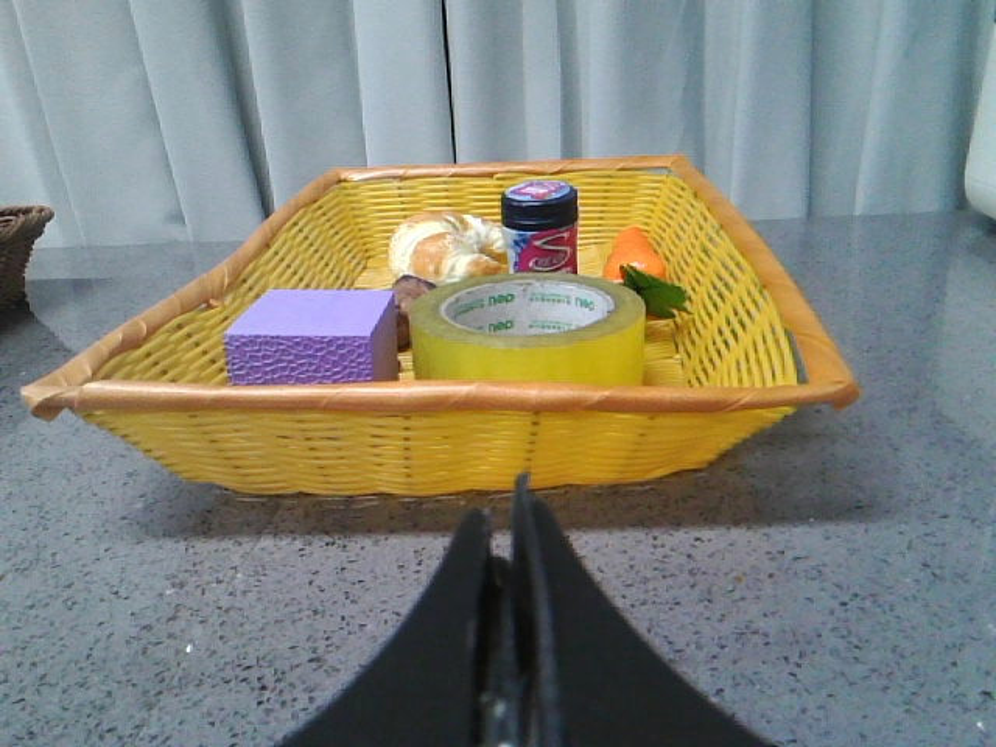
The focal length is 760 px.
(1) From the wrist camera, does the purple block @ x=312, y=335 show up left or right of the gripper?
Solution: Left
(2) 200 mm forward along the gripper axis — would that still leave it short of the dark-lidded jar @ x=542, y=229? Answer yes or no.
Solution: Yes
(3) how much to nudge the hand left or right for the dark-lidded jar @ x=542, y=229
Solution: Right: 24 mm
